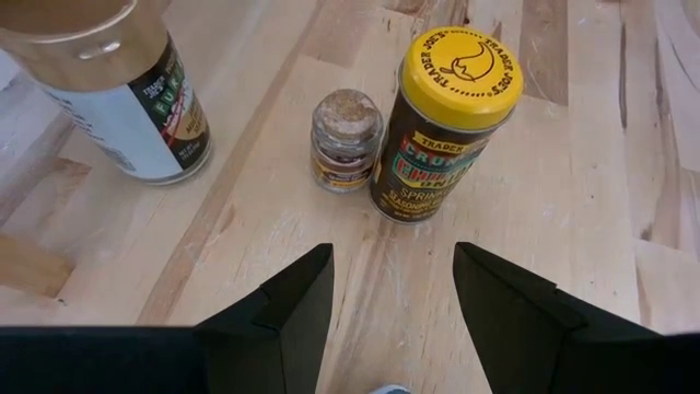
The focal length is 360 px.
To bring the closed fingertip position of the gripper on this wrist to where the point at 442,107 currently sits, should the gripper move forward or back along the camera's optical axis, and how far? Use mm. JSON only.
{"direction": "forward", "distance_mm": 26}

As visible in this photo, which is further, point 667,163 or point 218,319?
point 667,163

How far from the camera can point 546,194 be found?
250 millimetres

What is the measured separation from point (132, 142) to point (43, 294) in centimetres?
9.5

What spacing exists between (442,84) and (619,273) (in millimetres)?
192

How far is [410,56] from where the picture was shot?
0.142 metres

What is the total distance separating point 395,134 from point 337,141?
3.5 cm

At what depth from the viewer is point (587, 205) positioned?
0.249m

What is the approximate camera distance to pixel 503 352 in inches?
2.85

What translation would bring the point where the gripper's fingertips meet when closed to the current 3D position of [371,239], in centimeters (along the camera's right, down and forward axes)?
(0.1, 0.5, 11.2)

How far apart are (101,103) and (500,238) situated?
0.756 feet

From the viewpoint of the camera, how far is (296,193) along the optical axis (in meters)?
0.230

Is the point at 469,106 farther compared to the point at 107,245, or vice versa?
the point at 107,245

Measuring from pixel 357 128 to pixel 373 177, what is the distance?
39 mm

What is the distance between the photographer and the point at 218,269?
8.02 inches

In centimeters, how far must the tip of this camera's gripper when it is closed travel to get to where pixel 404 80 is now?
7.7

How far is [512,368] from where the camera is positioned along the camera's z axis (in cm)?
6.9

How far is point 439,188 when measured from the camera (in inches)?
7.34

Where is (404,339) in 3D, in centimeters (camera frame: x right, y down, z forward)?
(2.9, 7.7, 19.8)

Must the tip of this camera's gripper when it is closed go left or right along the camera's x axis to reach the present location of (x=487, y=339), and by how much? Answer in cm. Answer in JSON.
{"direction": "right", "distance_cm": 2.0}

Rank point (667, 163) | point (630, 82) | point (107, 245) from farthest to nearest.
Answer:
point (630, 82) → point (667, 163) → point (107, 245)

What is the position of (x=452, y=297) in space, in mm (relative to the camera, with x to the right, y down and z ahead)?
(59, 57, 211)

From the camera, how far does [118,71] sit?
0.468 feet

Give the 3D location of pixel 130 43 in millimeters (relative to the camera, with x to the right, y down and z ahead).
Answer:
(-88, -63, 139)

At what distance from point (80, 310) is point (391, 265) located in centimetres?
17.2

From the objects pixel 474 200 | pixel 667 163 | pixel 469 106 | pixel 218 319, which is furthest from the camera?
pixel 667 163

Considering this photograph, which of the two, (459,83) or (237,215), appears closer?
(459,83)
